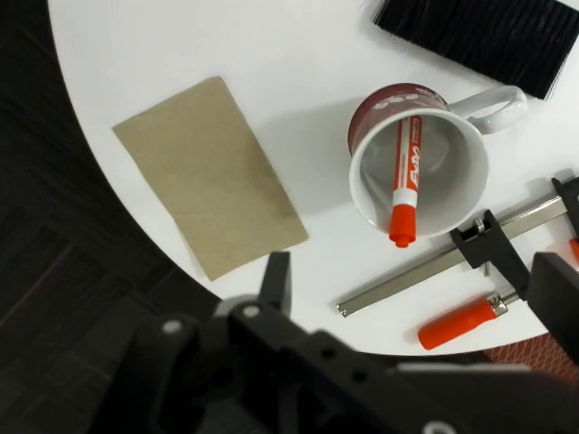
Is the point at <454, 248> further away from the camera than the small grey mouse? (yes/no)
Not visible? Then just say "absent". absent
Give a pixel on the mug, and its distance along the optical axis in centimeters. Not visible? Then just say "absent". <455, 175>, 33 centimeters
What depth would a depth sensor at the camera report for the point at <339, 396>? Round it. 8 centimeters
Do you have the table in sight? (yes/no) yes
